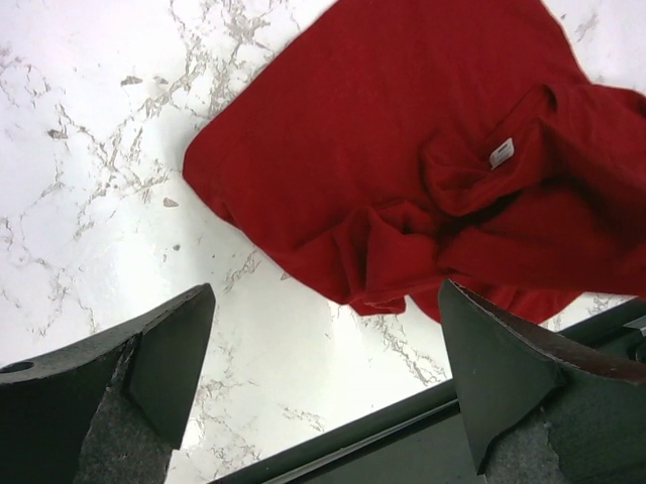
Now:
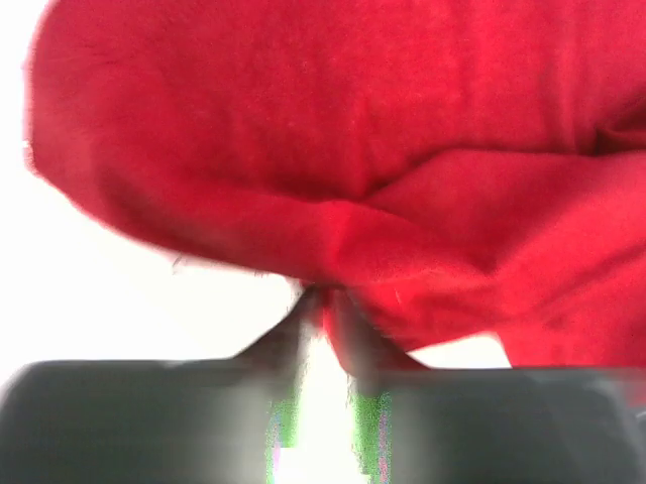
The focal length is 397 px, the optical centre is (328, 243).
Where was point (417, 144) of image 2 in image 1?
[385, 159]
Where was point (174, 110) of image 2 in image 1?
[256, 171]
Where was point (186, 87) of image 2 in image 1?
[260, 159]
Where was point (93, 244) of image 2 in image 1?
[230, 243]
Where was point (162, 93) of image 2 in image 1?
[250, 164]
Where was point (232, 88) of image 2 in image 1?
[281, 154]
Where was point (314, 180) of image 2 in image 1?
[332, 191]
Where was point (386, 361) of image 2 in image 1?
on the gripper
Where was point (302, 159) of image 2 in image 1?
[323, 181]
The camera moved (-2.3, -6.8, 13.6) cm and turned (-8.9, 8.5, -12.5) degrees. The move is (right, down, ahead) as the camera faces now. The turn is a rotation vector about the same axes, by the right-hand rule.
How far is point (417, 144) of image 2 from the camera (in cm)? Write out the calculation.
Match in image 1: (385, 159)
Lens distortion: small
With the camera's turn undone = (385, 159) rotated by (8.9, -8.5, 12.5) degrees = (351, 102)
Shift in x = 351 − 417 = -66 px
Pixels from centre = 351 − 328 = 23 px
Depth = (focal length × move right − pixels from centre × move ahead) / shift = (397 × (-2.3) − 23 × 13.6) / (-66) = (-913.1 − 312.8) / (-66) = -1225.9 / (-66) = 18.6 cm
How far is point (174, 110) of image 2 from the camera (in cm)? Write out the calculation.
Match in image 1: (256, 171)
Lens distortion: small
With the camera's turn undone = (256, 171) rotated by (8.9, -8.5, 12.5) degrees = (215, 79)
Shift in x = 215 − 174 = 41 px
Pixels from centre = 215 − 328 = -113 px
Depth = (focal length × move right − pixels from centre × move ahead) / shift = (397 × (-2.3) − (-113) × 13.6) / 41 = (-913.1 − (-1536.8)) / 41 = 623.7 / 41 = 15.2 cm
